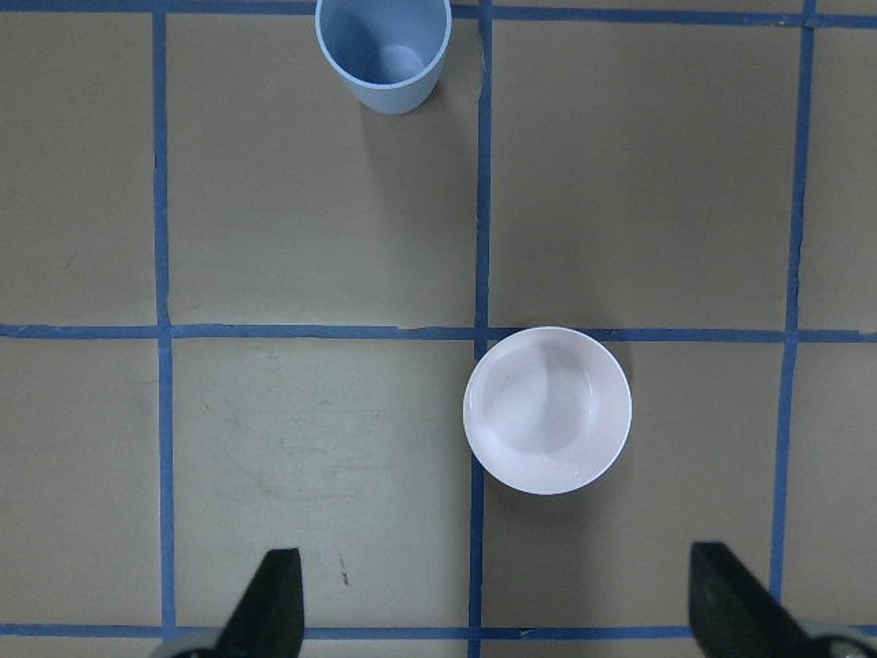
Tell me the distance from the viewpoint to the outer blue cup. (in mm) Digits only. 465
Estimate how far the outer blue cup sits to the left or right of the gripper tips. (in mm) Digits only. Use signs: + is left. 54
